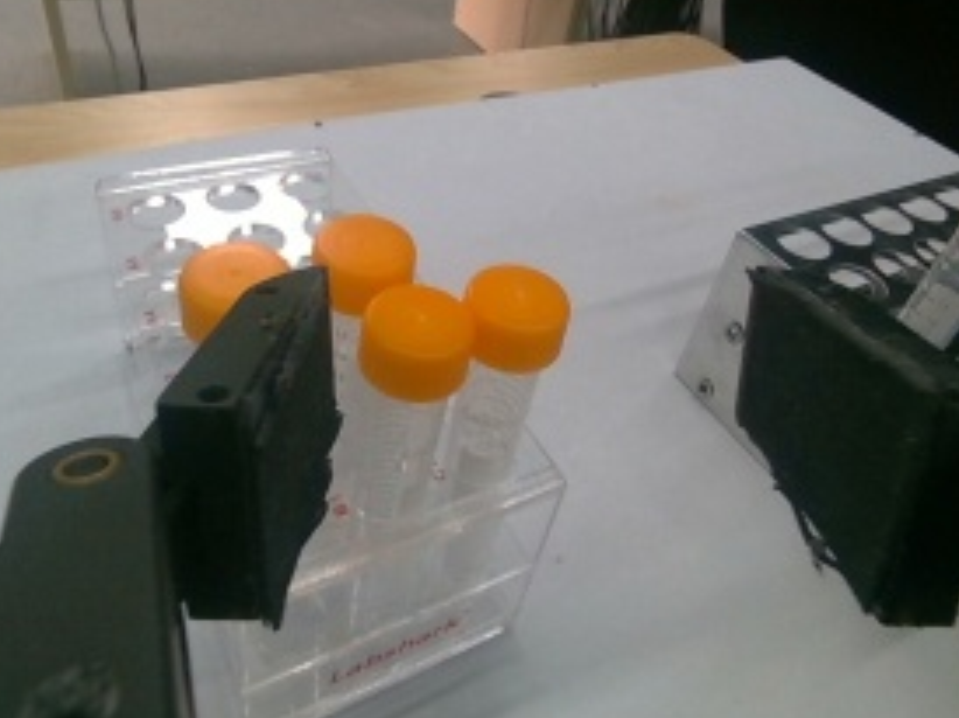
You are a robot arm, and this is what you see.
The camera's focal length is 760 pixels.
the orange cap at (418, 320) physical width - 0.019 m
